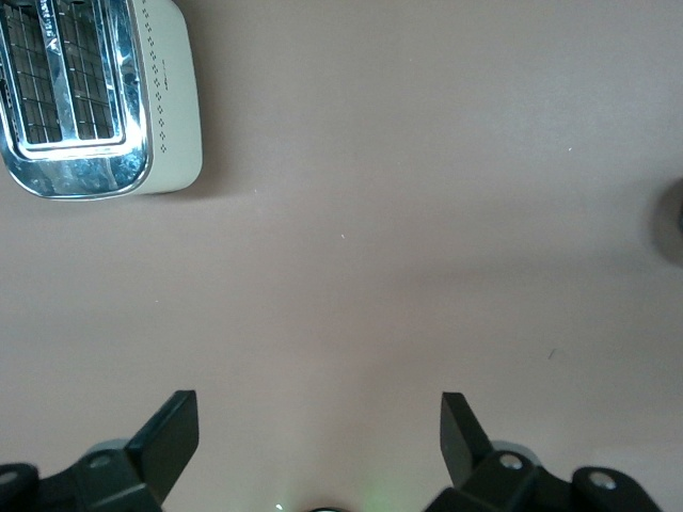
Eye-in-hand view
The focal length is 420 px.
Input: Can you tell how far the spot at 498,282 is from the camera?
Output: 612 mm
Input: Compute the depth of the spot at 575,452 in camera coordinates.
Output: 671 mm
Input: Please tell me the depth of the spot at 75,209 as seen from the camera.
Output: 593 mm
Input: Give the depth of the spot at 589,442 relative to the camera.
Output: 667 mm
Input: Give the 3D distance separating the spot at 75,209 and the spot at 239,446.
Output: 442 mm
